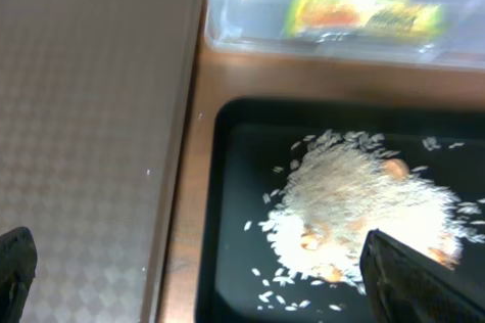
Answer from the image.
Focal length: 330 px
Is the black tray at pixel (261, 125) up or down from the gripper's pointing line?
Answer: down
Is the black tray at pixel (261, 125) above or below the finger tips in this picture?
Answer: Above
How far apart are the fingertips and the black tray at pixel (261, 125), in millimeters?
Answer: 214
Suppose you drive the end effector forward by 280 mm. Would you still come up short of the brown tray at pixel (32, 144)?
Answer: No
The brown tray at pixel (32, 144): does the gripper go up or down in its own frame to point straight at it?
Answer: down
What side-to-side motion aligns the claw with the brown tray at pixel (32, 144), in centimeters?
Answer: 15.7 to the left
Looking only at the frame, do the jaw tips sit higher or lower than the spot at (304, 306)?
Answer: Higher
